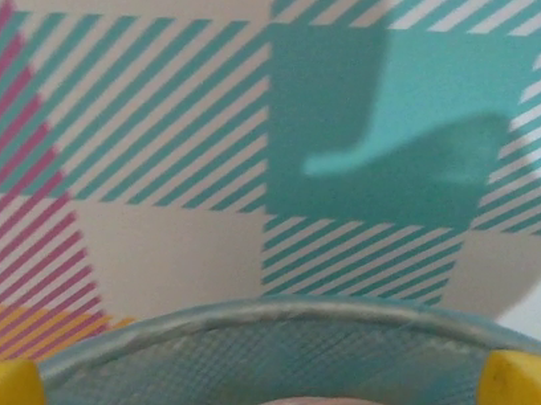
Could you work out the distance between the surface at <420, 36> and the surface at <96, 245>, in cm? I get 17.5 centimetres.
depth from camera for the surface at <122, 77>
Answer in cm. 18.7 centimetres from the camera.
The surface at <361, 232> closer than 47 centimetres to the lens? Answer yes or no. Yes
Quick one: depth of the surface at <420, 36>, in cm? It's about 16.9 centimetres away.
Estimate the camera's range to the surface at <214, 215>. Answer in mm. Close to 233 millimetres.
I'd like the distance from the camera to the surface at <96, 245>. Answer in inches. The depth is 10.0 inches.
